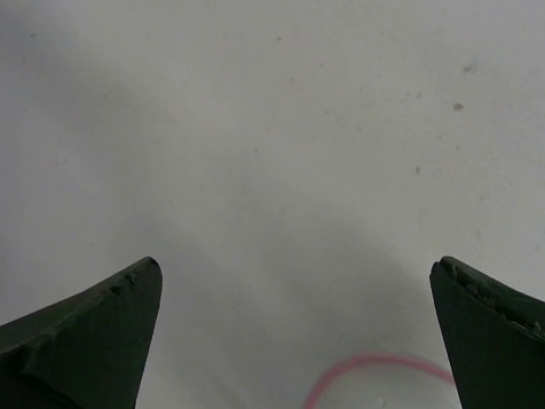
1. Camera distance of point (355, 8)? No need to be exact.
0.30 metres.
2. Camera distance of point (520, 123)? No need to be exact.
0.25 metres.
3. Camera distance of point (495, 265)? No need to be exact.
0.23 metres.
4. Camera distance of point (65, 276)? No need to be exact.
0.29 metres.
